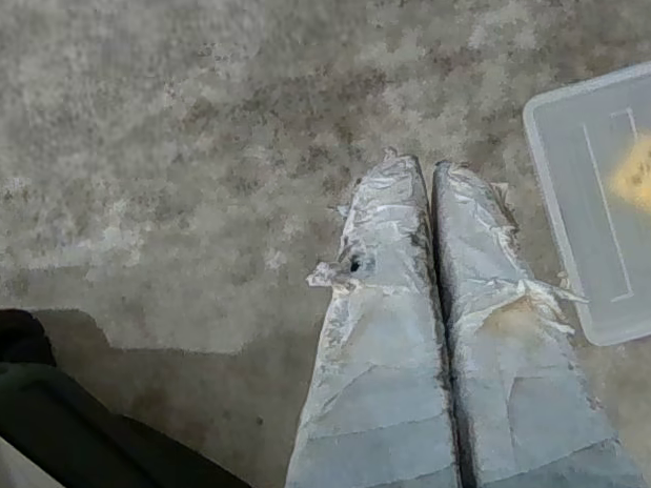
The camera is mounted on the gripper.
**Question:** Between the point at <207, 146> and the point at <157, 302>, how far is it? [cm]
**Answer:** ~14.1 centimeters

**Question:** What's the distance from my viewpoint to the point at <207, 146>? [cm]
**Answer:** ~57.6 centimeters

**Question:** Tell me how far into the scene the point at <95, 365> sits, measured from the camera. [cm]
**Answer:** ~61.0 centimeters

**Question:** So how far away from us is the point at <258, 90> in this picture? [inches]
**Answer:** ~22.3 inches

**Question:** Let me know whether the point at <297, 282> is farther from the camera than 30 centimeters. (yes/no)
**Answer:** yes

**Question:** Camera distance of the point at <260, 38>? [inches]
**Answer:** ~22.1 inches

